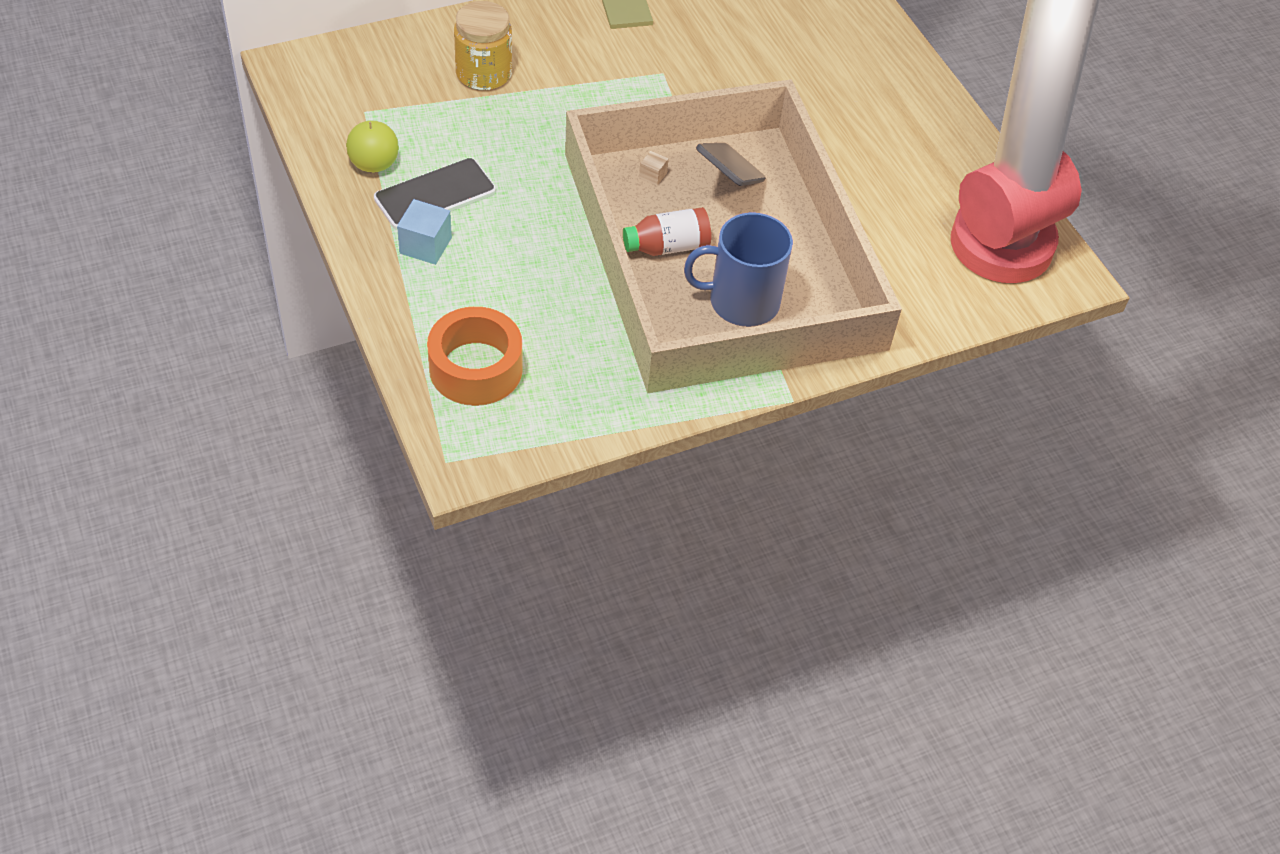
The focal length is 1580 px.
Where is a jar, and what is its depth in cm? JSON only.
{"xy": [483, 45], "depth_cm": 204.5}
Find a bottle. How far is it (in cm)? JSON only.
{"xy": [669, 232], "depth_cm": 191.1}
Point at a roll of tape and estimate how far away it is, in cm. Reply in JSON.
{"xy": [472, 332], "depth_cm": 183.3}
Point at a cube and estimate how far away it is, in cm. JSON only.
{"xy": [653, 168], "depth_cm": 199.9}
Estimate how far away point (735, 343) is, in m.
1.790
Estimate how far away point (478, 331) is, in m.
1.833
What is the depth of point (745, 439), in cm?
260.5
